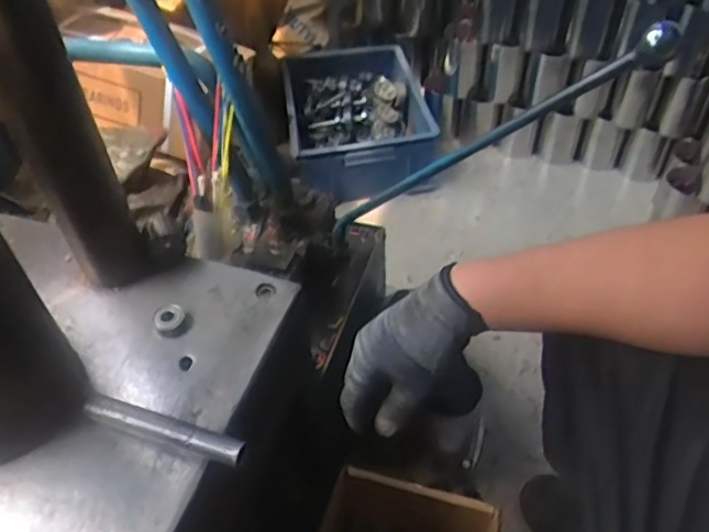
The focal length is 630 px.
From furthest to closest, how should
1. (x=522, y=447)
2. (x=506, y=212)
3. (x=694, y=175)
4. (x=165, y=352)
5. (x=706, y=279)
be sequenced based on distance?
(x=506, y=212) → (x=694, y=175) → (x=522, y=447) → (x=165, y=352) → (x=706, y=279)

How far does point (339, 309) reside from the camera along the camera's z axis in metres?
0.82

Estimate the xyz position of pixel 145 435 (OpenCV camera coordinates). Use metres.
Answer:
(-0.163, 0.132, 0.488)

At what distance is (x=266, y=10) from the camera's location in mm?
1273

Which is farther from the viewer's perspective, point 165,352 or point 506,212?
point 506,212

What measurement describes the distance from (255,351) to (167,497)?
0.14m

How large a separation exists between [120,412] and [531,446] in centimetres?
66.0

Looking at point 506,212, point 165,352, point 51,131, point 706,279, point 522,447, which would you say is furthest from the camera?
point 506,212

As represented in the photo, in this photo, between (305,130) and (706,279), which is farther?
(305,130)

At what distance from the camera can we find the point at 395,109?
1.40 metres

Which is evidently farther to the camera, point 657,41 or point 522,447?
point 522,447

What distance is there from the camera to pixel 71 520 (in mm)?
459

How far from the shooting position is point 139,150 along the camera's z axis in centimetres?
82.6

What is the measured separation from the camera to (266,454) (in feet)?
2.54

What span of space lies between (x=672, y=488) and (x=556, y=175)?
972 mm

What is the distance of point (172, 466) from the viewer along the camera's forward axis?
48.4 cm

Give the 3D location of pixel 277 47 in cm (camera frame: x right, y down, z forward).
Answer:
(-17.7, -50.3, 146.5)

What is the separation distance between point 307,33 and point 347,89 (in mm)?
212

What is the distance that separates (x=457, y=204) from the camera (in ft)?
4.22

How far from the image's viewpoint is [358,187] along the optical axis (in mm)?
1322

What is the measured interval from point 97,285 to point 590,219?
1.03 m

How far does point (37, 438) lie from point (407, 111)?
108.2cm

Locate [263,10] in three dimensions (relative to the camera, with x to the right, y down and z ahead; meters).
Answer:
(-0.182, -0.509, 1.267)
